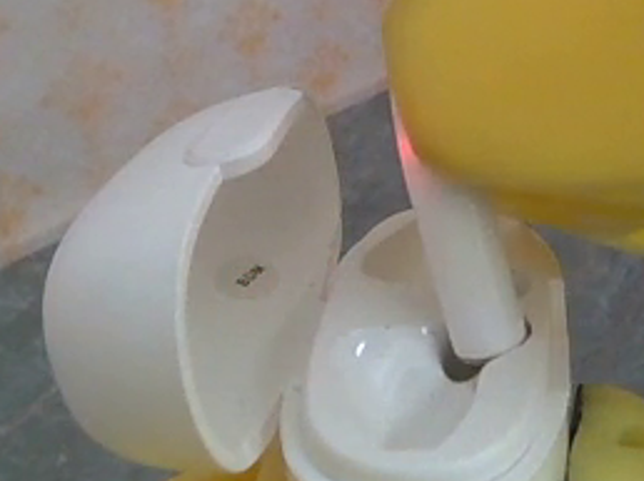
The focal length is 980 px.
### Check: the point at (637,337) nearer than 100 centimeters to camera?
Yes.

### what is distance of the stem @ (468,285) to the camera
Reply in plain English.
The depth of the stem @ (468,285) is 7.5 centimeters.

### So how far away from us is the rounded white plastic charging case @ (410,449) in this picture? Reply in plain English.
The range from the camera to the rounded white plastic charging case @ (410,449) is 7.0 centimeters.

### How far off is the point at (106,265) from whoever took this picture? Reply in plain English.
The point at (106,265) has a depth from the camera of 6.8 centimeters.

